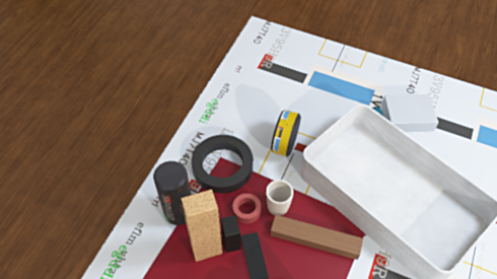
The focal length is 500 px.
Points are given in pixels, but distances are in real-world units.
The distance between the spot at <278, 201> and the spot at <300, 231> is 3 inches.
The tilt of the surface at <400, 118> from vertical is 88 deg.
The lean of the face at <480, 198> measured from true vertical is 0 deg.
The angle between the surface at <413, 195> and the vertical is 90 deg.
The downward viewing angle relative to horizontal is 56 deg.
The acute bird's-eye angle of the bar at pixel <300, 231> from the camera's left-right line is 17 deg.
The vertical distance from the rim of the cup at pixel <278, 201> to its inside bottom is 2 inches.
